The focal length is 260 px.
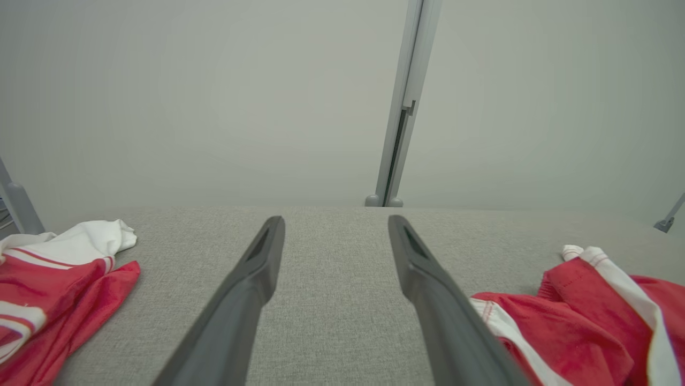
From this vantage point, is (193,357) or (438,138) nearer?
(193,357)

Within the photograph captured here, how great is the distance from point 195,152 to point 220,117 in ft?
0.374

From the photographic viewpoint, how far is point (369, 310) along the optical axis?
0.782ft

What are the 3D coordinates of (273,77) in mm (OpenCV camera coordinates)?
(-156, -288, 591)

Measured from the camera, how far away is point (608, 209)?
852 millimetres

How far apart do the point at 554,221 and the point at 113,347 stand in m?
0.608

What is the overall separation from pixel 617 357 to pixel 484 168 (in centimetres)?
65.7

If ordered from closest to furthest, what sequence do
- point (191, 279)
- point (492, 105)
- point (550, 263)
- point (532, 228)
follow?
point (191, 279)
point (550, 263)
point (532, 228)
point (492, 105)

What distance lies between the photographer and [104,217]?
367 millimetres

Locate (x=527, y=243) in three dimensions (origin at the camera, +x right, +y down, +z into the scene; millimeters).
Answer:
(262, 55, 367)

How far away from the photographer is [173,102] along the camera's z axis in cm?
59.2

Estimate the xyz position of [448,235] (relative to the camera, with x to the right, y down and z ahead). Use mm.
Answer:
(150, 42, 371)

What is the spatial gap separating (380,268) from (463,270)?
9.6 centimetres

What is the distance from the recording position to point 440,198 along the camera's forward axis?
2.548 feet

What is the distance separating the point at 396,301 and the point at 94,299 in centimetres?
25.7

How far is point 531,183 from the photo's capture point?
777 millimetres

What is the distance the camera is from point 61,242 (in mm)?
242

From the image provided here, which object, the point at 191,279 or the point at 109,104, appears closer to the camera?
the point at 191,279

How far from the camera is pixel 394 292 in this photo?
26.0 centimetres

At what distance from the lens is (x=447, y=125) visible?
670mm

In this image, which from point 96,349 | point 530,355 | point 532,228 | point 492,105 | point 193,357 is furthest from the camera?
point 492,105

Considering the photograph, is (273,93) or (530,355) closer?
(530,355)

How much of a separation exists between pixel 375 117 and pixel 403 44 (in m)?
0.169
